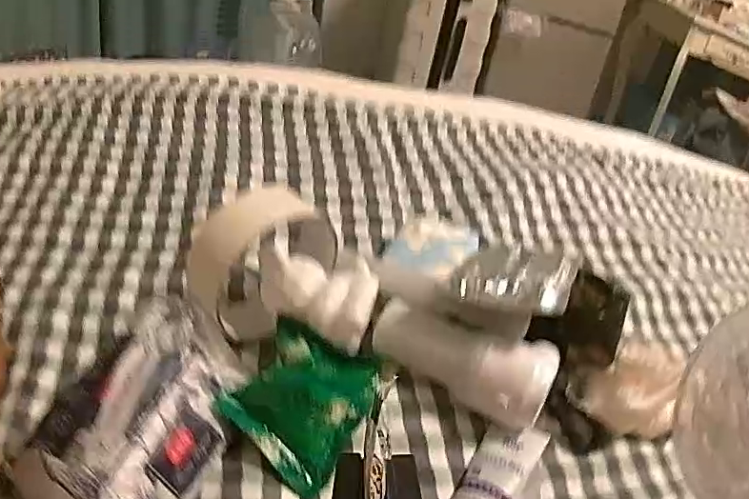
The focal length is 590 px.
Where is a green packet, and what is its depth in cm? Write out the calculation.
Position in the image: (307, 406)
Edges: (262, 367), (350, 439)
Apparent span = √((350 - 262)² + (439 - 367)²) = 114 px
True span ≈ 5.5 cm
Distance from the camera = focal length · true span / apparent span = 590 · 5.5 / 114 = 28.5 cm
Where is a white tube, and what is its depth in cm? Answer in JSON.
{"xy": [497, 482], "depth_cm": 28.1}
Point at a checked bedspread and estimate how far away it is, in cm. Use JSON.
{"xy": [631, 206], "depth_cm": 49.3}
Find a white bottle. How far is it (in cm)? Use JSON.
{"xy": [469, 358], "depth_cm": 29.2}
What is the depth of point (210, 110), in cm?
46.1
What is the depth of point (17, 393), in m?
0.262
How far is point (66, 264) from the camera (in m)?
0.331
